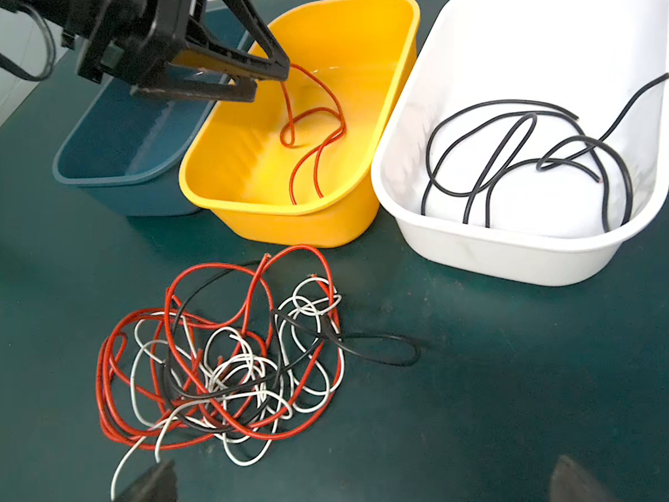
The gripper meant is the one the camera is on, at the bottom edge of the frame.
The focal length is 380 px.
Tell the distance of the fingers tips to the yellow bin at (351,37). roughly 41.8 cm
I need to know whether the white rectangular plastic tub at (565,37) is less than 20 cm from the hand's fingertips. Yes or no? no
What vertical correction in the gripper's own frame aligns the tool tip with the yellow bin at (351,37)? 11.5 cm up
